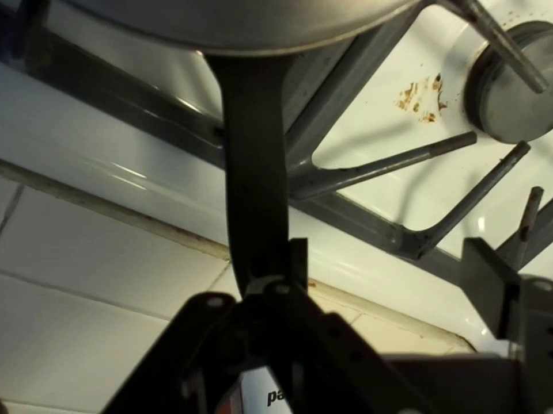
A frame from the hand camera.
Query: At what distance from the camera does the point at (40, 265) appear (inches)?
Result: 9
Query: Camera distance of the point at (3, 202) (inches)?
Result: 8
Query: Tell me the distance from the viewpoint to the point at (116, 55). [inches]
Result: 8
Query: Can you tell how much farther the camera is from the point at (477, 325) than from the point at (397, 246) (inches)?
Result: 3
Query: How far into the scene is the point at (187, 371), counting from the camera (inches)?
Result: 4
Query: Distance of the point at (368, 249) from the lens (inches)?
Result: 11
